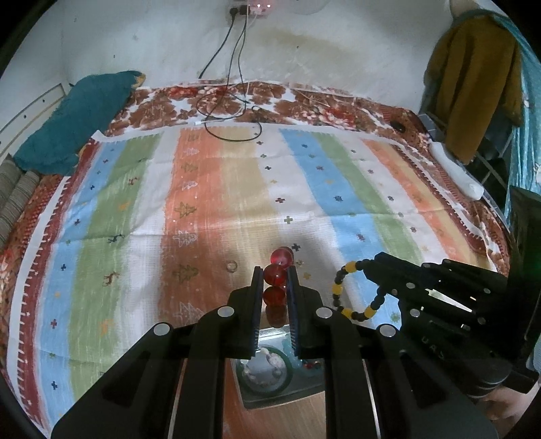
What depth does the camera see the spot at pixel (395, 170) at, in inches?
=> around 24.8 in
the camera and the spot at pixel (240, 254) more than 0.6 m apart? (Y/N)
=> N
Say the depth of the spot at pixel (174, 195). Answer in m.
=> around 0.385 m
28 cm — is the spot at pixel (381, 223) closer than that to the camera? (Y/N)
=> N
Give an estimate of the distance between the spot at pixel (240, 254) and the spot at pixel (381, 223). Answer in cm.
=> around 32.2 cm
